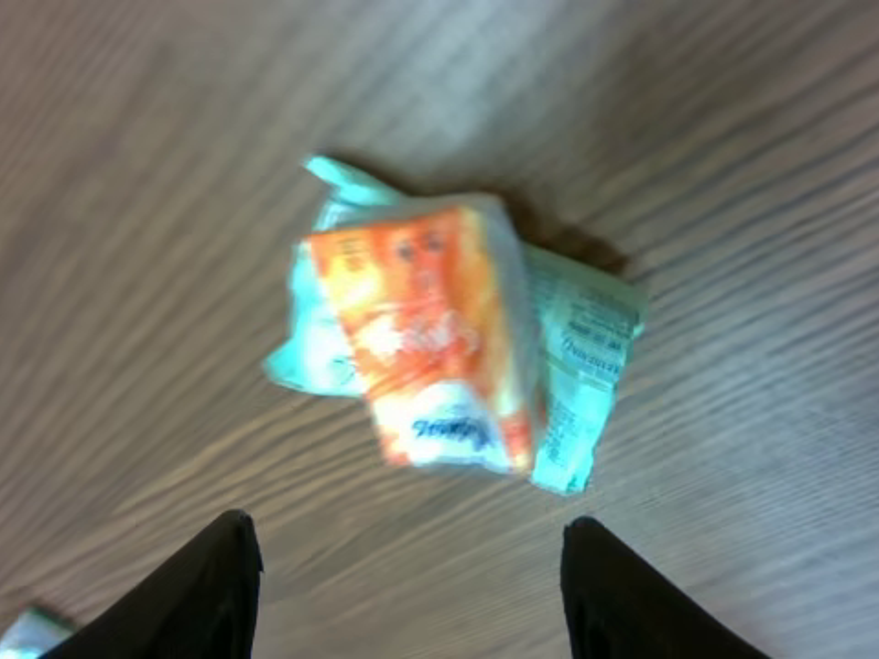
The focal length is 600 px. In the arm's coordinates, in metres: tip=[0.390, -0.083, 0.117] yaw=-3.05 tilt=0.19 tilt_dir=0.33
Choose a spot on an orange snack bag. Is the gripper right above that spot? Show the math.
Orange snack bag: at (422, 271)
Where the gripper would land: (472, 344)
Error right in the image ~ -0.013 m
Error up in the image ~ 0.017 m
Image right, in the arm's axes = (cos(yaw), sin(yaw)) = (cos(-3.05), sin(-3.05)) = (-0.996, -0.091)
Image up, in the arm's axes = (-sin(yaw), cos(yaw)) = (0.091, -0.996)
Move = error right * image right + error up * image up = -0.013 * (-0.996, -0.091) + 0.017 * (0.091, -0.996) = (0.014, -0.016) m
New position = tip + move = (0.390, -0.083) + (0.014, -0.016) = (0.404, -0.099) m
Distance to move = sqrt(0.014**2 + (-0.016)**2) = 0.021 m
Lined up (within 0.02 m)? 0.021 >= 0.02, so no
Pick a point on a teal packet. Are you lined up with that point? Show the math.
Teal packet: at (588, 308)
Where the gripper would land: (472, 344)
Error right in the image ~ 0.031 m
Error up in the image ~ 0.004 m
Image right, in the arm's axes = (cos(yaw), sin(yaw)) = (cos(-3.05), sin(-3.05)) = (-0.996, -0.091)
Image up, in the arm's axes = (-sin(yaw), cos(yaw)) = (0.091, -0.996)
Move = error right * image right + error up * image up = 0.031 * (-0.996, -0.091) + 0.004 * (0.091, -0.996) = (-0.031, -0.007) m
New position = tip + move = (0.390, -0.083) + (-0.031, -0.007) = (0.359, -0.090) m
Distance to move = sqrt((-0.031)**2 + (-0.007)**2) = 0.032 m
Lined up (within 0.02 m)? 0.032 >= 0.02, so no
